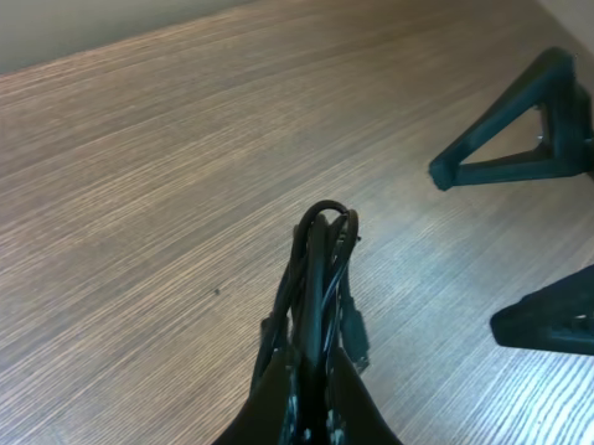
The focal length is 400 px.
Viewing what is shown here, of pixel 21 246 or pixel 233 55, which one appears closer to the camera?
pixel 21 246

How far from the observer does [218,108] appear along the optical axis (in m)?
0.423

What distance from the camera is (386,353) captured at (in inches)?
14.37

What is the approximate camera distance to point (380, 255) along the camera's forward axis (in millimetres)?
405

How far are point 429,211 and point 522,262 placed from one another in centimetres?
12.8

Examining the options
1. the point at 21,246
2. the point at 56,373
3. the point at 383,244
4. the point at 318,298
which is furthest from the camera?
the point at 383,244

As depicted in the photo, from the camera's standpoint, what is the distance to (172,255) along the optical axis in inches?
13.71

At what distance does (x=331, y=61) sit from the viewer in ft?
1.639

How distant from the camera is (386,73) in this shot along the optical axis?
520 mm

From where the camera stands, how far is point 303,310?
96mm

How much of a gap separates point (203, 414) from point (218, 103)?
0.296m

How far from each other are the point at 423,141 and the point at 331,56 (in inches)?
6.20

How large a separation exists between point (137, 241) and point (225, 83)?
199 mm

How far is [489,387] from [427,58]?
0.428 m

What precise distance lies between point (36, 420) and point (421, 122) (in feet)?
1.573

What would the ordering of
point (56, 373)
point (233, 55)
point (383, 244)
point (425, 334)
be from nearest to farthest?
point (56, 373) < point (425, 334) < point (383, 244) < point (233, 55)

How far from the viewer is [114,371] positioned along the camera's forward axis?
0.990 feet

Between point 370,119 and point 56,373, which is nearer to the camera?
point 56,373

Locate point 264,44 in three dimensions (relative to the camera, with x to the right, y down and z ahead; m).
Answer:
(-0.038, -0.212, 0.479)

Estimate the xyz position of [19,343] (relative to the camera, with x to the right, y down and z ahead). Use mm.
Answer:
(-198, 87, 293)

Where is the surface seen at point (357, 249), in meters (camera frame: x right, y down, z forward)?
(0.061, 0.027, 0.401)

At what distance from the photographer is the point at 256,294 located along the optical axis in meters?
0.355

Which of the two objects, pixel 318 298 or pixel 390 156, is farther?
pixel 390 156
